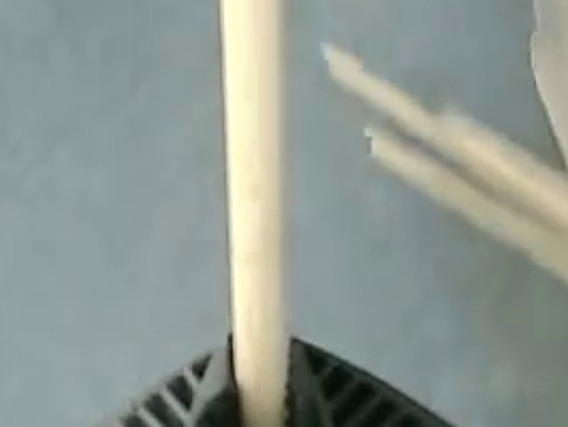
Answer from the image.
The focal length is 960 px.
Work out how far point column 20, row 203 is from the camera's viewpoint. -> 380 millimeters
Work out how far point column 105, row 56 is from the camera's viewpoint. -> 392 millimeters
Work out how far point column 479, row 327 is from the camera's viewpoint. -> 301 millimeters
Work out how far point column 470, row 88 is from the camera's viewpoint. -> 331 millimeters
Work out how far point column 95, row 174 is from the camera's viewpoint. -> 373 millimeters
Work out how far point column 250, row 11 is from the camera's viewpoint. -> 94 millimeters
